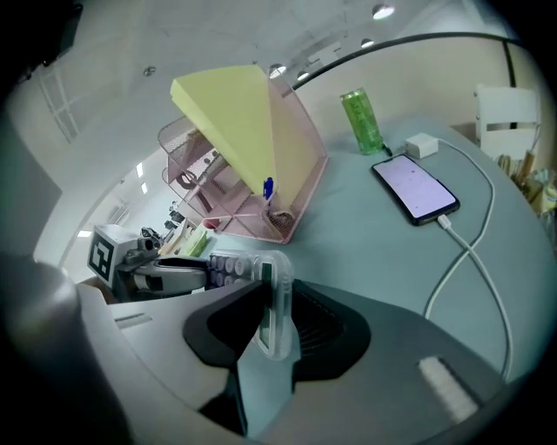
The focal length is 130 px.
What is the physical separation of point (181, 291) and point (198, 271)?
37mm

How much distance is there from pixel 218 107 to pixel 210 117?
0.027m

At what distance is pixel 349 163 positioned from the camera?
0.936 ft

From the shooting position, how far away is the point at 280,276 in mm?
100

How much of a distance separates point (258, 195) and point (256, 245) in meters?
0.107

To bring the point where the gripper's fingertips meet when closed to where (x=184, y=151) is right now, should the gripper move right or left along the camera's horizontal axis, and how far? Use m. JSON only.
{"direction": "left", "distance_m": 0.167}

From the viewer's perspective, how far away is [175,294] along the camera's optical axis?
0.425 feet

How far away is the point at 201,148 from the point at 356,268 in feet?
1.047

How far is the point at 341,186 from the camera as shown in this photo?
0.248m

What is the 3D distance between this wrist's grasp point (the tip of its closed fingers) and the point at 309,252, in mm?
98

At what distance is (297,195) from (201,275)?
24.9 centimetres

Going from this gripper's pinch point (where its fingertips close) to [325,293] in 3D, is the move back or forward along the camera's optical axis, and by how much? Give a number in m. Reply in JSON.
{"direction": "back", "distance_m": 0.032}

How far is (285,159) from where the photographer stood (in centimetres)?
27.4

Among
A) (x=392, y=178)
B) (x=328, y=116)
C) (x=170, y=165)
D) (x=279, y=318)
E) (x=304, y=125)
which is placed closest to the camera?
(x=279, y=318)

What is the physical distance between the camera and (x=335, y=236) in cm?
18.2

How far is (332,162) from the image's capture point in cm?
33.5

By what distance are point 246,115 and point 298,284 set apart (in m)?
0.278

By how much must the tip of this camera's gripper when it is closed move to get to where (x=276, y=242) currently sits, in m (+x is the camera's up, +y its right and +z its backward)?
(0.004, 0.001, -0.140)

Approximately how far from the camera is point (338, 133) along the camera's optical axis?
447 mm

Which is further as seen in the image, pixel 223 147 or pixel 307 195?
pixel 307 195

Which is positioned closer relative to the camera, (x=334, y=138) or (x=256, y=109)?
(x=256, y=109)

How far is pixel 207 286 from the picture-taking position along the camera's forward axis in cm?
14.7

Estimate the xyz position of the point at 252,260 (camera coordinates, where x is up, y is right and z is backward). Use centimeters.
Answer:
(-3.9, -2.4, -11.5)

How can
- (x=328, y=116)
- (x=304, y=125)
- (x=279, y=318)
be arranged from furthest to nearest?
(x=328, y=116)
(x=304, y=125)
(x=279, y=318)

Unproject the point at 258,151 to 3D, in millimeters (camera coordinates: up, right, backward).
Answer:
(123, -40, -228)

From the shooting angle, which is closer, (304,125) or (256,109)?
(256,109)

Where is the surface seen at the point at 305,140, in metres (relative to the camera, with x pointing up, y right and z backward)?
(0.208, 0.068, -0.321)
